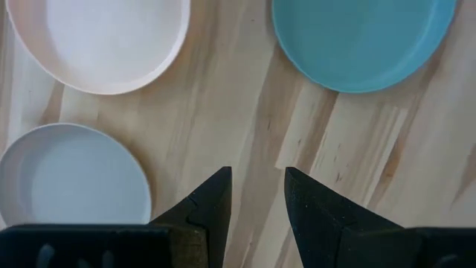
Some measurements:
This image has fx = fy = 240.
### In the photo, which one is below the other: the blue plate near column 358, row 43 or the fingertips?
The fingertips appear below the blue plate near column 358, row 43 in the photo.

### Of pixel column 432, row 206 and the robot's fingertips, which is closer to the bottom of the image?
Pixel column 432, row 206 is nearer the bottom of the image than the robot's fingertips.

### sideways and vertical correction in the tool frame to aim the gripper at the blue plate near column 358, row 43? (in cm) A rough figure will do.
It's 12 cm to the right and 6 cm up in the gripper's frame.

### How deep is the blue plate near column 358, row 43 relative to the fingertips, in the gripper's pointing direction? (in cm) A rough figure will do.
About 19 cm, forward only.

